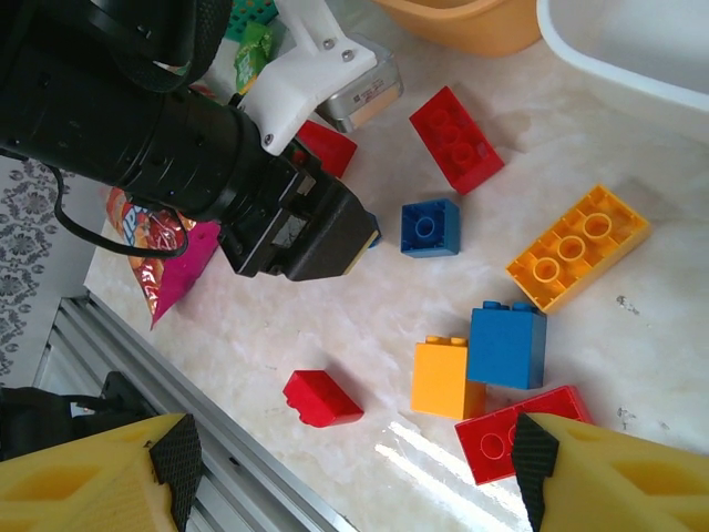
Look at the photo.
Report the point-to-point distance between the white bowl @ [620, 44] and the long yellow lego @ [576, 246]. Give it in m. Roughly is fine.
0.12 metres.
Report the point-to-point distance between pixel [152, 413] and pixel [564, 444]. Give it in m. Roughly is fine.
0.46 metres.
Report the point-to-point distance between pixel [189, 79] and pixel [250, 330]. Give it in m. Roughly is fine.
0.25 metres.
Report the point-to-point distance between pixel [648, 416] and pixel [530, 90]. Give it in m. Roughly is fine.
0.20 metres.
